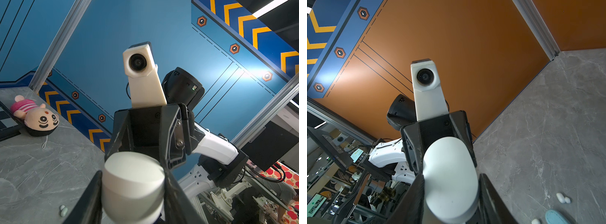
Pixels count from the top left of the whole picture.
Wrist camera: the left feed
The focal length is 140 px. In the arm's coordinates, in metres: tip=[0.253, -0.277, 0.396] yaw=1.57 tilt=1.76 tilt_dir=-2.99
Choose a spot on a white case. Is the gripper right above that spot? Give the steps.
White case: at (133, 183)
Going straight down, the gripper lands at: (131, 178)
Error right in the image ≈ -0.004 m
Error up in the image ≈ -0.011 m
Image right, in the arm's axes = (cos(yaw), sin(yaw)) = (cos(1.57), sin(1.57)) = (0.001, 1.000)
Image up, in the arm's axes = (-sin(yaw), cos(yaw)) = (-1.000, 0.001)
Move = error right × image right + error up × image up = -0.004 × (0.001, 1.000) + (-0.011) × (-1.000, 0.001) = (0.011, -0.004) m
New position = tip + move = (0.253, -0.277) + (0.011, -0.004) = (0.264, -0.281) m
Distance to move = √(0.011² + (-0.004)²) = 0.012 m
Lined up (within 0.02 m)? 0.012 < 0.02, so yes
